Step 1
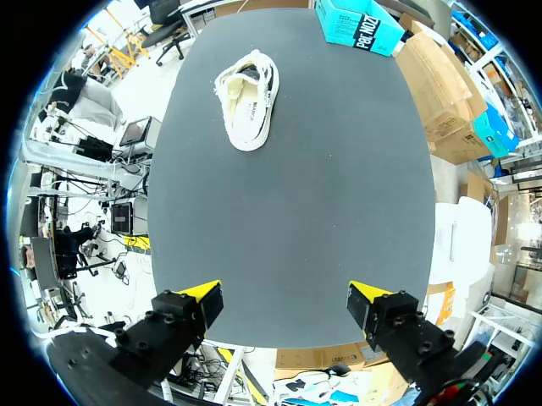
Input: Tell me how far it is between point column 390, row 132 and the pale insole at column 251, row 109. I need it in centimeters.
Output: Roughly 31.4 cm.
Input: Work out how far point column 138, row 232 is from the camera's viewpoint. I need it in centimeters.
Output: Roughly 80.9 cm.
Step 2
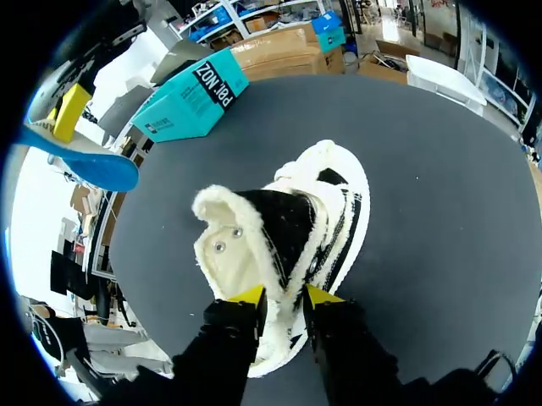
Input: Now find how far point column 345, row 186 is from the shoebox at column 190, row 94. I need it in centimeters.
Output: Roughly 36.6 cm.
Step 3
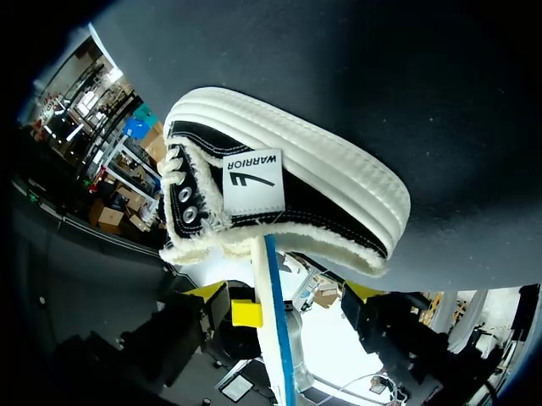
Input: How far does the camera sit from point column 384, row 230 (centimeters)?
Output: Roughly 8.3 cm.
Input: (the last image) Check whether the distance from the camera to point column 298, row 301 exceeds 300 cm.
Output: No.
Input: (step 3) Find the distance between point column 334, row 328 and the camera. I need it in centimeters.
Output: Roughly 268.3 cm.
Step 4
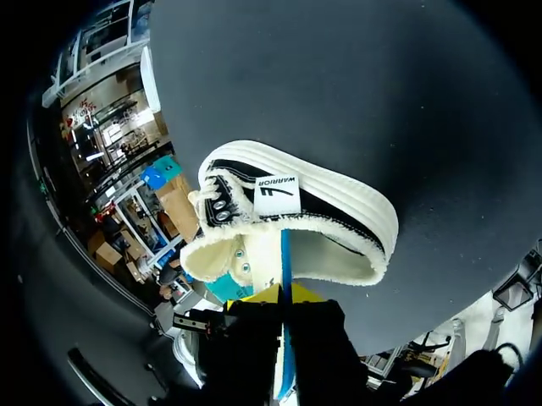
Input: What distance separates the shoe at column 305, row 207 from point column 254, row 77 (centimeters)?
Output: Roughly 13.4 cm.
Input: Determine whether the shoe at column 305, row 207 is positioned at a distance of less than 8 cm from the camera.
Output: No.
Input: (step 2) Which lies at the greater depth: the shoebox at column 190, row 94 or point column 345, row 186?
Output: The shoebox at column 190, row 94.
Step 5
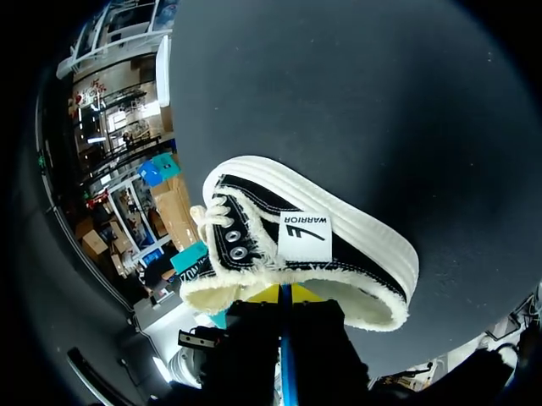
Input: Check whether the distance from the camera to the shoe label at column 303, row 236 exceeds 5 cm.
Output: Yes.
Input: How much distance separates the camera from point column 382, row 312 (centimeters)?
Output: Roughly 10.7 cm.
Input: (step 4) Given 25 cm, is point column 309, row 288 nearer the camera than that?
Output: No.
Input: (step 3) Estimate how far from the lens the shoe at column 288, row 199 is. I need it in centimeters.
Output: Roughly 9.1 cm.
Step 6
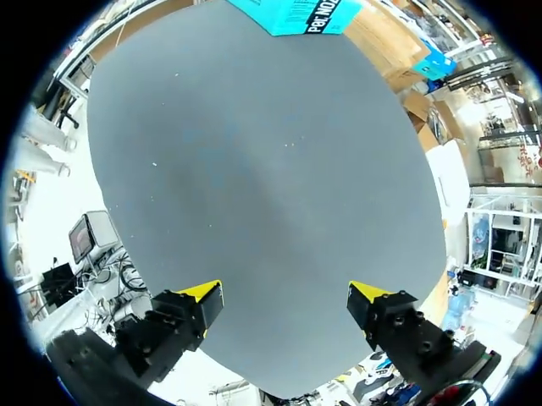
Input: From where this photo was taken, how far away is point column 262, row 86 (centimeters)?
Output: Roughly 24.6 cm.
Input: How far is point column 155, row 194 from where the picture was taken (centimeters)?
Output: Roughly 21.9 cm.
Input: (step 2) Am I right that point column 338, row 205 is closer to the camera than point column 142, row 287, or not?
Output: Yes.
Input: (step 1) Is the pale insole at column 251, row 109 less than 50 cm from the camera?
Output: Yes.
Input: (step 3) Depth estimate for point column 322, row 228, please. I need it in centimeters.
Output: Roughly 8.4 cm.
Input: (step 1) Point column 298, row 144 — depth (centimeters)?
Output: Roughly 32.8 cm.
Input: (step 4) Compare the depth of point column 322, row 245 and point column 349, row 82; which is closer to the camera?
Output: Point column 349, row 82.
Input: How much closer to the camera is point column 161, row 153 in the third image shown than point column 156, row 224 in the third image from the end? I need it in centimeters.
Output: 162.3 cm.
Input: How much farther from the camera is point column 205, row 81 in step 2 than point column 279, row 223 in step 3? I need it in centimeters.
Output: 20.0 cm.
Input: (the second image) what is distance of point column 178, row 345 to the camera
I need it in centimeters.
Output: Roughly 19.8 cm.
